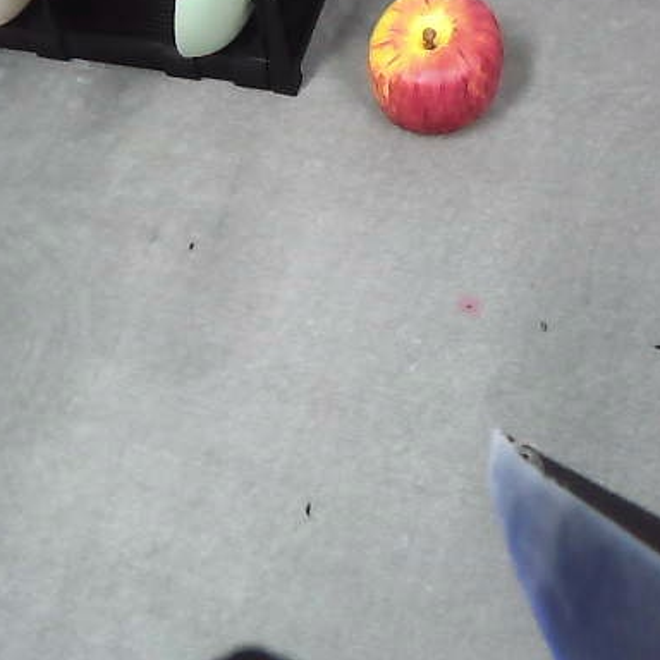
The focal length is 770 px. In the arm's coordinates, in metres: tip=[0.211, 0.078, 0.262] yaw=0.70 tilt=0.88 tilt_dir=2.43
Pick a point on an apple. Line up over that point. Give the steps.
Apple: pixel (437, 45)
Where the gripper would land: (340, 618)
Gap right in the picture ≈ 0.068 m
Gap up in the picture ≈ 0.266 m
Picture right, in the arm's axes = (cos(yaw), sin(yaw)) = (cos(0.70), sin(0.70)) = (0.765, 0.644)
Picture up, in the arm's axes = (-sin(yaw), cos(yaw)) = (-0.644, 0.765)
Move = gap right × picture right + gap up × picture up = 0.068 × (0.765, 0.644) + 0.266 × (-0.644, 0.765) = (-0.119, 0.247) m
New position = tip + move = (0.211, 0.078) + (-0.119, 0.247) = (0.092, 0.325) m
Distance to move = √((-0.119)² + 0.247²) = 0.274 m
Already lined up (within 0.02 m)? 0.274 ≥ 0.02, so no
